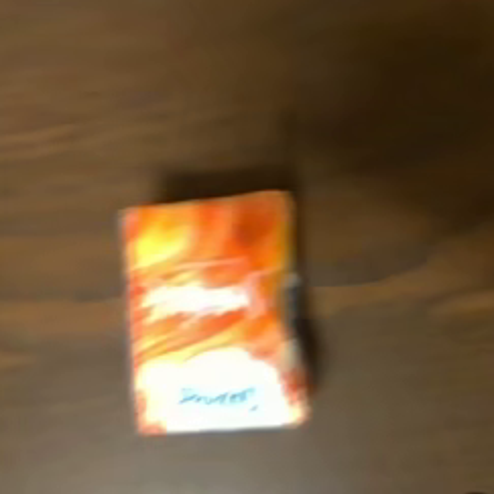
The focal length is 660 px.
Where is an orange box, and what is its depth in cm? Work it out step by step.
Pixel: (218, 375)
Edge pixels: (204, 202), (223, 429)
Size in the image = sqrt((223 - 204)**2 + (429 - 202)**2) = 228 px
Actual size ~ 7.0 cm
Depth = focal length * actual size / size in the image = 660 * 7.0 / 228 = 20.3 cm
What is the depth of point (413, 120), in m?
0.217
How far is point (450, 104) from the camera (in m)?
0.214
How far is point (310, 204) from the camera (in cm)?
22.4
